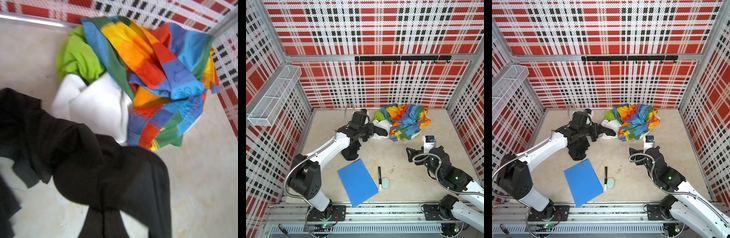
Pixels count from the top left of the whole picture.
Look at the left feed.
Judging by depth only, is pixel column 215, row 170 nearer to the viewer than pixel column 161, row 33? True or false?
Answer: false
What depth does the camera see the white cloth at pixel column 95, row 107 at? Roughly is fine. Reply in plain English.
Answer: The white cloth at pixel column 95, row 107 appears at a camera distance of 10 in.
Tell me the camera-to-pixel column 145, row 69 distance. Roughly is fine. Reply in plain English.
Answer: From where the picture was taken, pixel column 145, row 69 is about 11 in away.
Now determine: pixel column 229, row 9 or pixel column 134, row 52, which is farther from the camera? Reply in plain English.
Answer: Comparing pixel column 134, row 52 and pixel column 229, row 9, the more distant object is pixel column 229, row 9.
